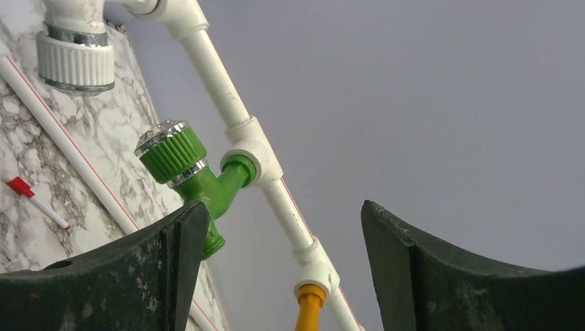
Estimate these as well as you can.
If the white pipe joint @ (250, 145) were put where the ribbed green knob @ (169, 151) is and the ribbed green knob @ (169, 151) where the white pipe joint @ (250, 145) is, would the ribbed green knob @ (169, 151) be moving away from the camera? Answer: yes
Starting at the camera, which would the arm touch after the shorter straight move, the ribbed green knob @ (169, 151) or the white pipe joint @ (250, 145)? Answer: the ribbed green knob
